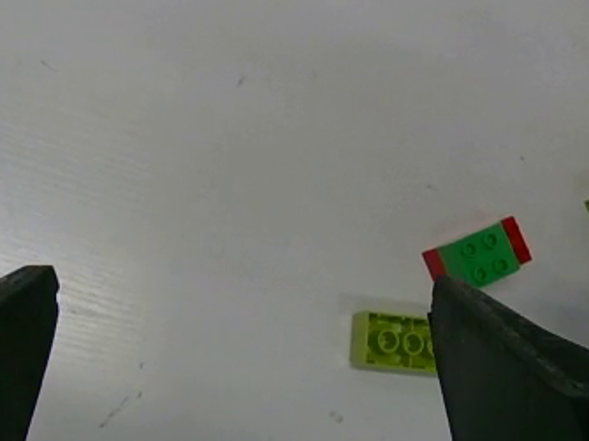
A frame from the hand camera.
**How far must I translate sideways so my jaws align with the yellow-green lego at (391, 343)? Tell me briefly.**
Should be 7.8 cm to the right.

**fingertips—the green lego at (484, 257) distance? Tell me briefly.**
About 29.5 cm from the green lego at (484, 257).

**What is the projected distance from the fingertips to the yellow-green lego at (391, 343) along the approach direction? Tell me briefly.**
11.6 cm from the fingertips.

